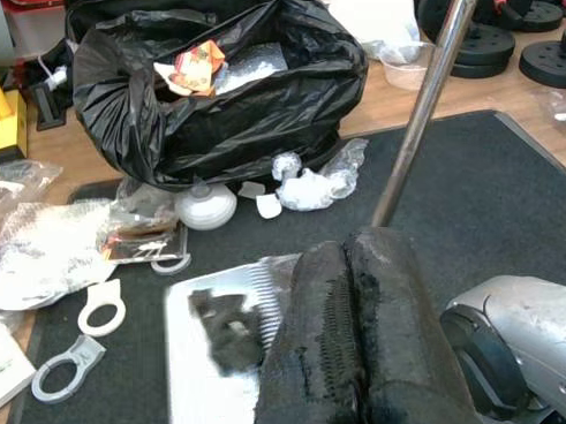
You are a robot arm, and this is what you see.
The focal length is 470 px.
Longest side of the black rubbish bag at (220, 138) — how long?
49.3cm
